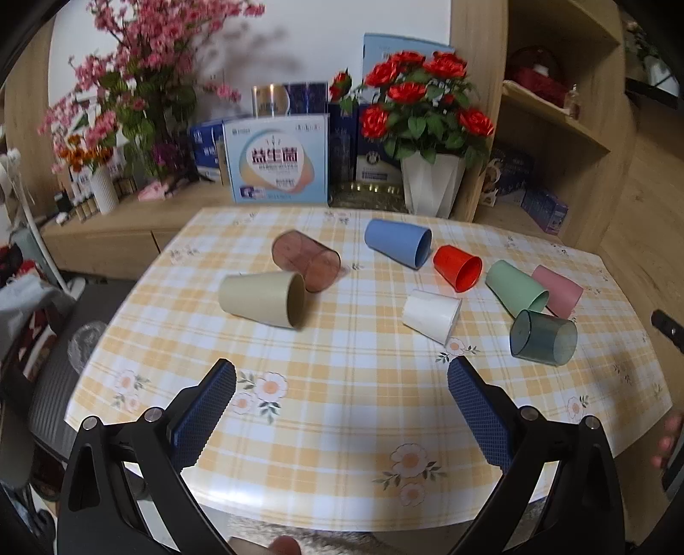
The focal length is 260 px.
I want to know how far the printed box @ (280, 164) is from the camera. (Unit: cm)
60.6
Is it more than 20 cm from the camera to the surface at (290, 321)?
yes
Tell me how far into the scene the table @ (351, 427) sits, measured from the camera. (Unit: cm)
24.4
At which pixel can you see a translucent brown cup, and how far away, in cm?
(306, 260), 35.2 cm
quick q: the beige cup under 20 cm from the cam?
no
